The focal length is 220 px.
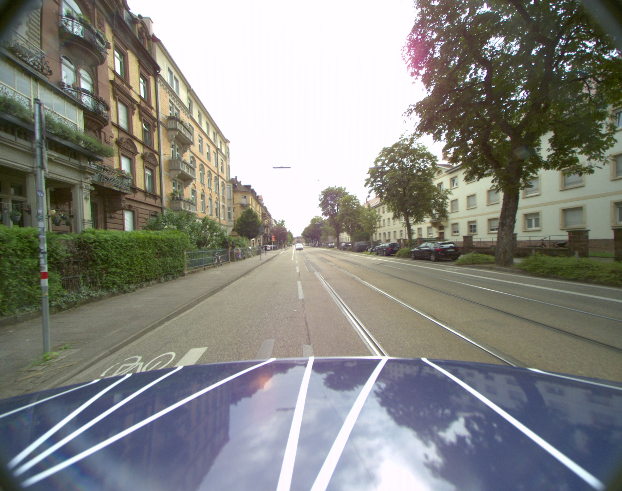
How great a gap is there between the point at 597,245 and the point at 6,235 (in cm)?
2761

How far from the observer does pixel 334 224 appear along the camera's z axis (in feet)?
174

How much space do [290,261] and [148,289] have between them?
13.0m

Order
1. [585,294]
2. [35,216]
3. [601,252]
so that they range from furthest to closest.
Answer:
1. [601,252]
2. [35,216]
3. [585,294]

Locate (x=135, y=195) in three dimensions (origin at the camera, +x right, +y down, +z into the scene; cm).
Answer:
(-1290, -379, 1596)

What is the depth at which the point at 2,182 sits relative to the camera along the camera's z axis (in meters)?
8.65

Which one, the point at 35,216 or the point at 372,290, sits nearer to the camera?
the point at 372,290

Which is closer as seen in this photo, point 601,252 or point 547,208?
point 601,252

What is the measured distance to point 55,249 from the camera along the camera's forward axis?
5062 mm

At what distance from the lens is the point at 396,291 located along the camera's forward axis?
7.02m

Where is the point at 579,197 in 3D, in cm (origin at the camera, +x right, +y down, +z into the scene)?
(1924, -365, 1572)

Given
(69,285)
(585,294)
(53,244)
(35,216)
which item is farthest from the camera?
(35,216)

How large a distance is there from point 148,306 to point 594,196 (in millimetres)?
25937

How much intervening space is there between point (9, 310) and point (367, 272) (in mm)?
11269

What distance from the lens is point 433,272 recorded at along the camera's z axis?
35.1ft

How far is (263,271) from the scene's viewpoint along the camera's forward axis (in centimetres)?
1429

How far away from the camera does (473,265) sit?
12.2 m

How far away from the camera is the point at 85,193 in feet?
32.9

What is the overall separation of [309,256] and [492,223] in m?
19.7

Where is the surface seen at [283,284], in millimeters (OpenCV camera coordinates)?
(-1215, 1530, 9143)

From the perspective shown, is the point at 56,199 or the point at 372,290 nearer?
the point at 372,290

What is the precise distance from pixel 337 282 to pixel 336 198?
136ft

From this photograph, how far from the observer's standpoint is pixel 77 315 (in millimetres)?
5335
